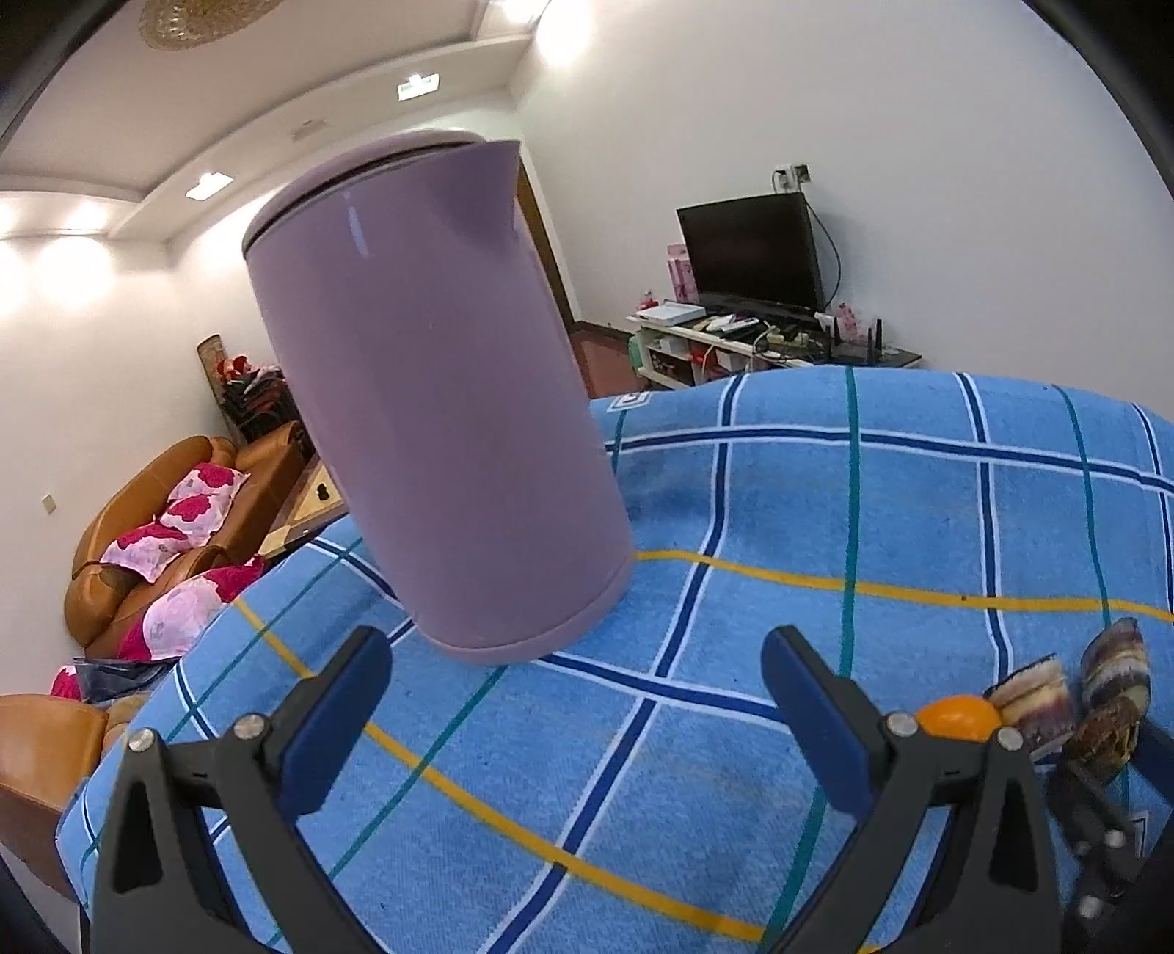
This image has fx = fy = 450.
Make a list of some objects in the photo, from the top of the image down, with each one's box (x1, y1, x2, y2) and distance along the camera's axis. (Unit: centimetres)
purple electric kettle: [244, 131, 634, 665]; 13.8 cm
black flat-screen television: [677, 193, 825, 316]; 145.0 cm
pink box: [668, 244, 699, 304]; 207.5 cm
white tv stand: [624, 316, 922, 390]; 199.6 cm
wooden coffee table: [259, 456, 349, 560]; 138.9 cm
pink floral pillow: [168, 463, 249, 509]; 195.7 cm
pink floral pillow: [158, 494, 230, 546]; 165.3 cm

